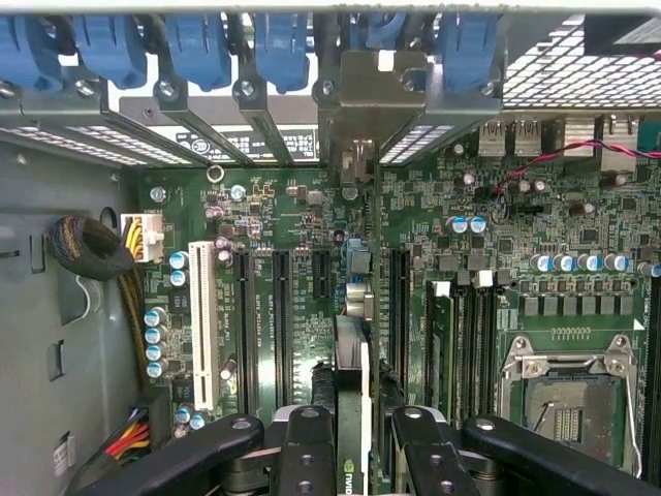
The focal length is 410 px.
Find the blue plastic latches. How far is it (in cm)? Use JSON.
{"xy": [197, 47], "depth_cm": 8.8}
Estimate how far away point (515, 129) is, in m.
0.20
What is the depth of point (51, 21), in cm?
9.3
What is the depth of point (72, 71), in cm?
9.9
